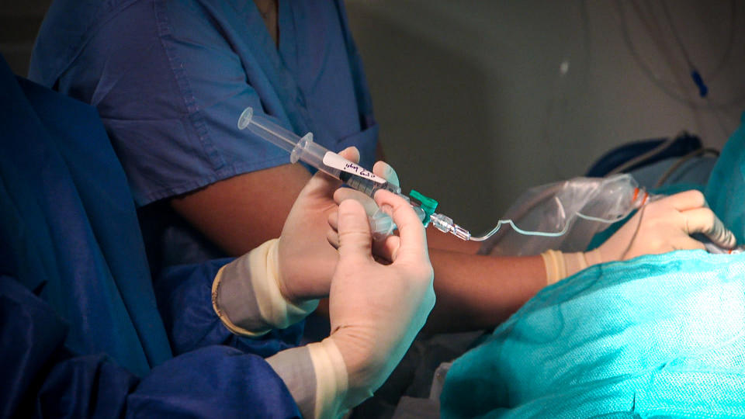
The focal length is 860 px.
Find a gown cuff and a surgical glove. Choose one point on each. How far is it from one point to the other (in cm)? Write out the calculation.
Gown cuff: at (255, 294), depth ≈ 83.2 cm
Surgical glove: at (376, 296), depth ≈ 70.9 cm
Difference across the image ≈ 11.7 cm
Depth difference = 83.2 - 70.9 = 12.3 cm
Straight-line distance = √(difference across the image² + depth difference²) = √(11.7² + 12.3²) = 17.0 cm
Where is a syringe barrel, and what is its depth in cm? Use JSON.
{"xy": [339, 167], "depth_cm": 76.8}
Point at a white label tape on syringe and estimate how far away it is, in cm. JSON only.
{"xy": [349, 167], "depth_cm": 76.7}
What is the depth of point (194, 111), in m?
0.837
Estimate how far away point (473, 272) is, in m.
0.973
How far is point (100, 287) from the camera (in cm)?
76.6
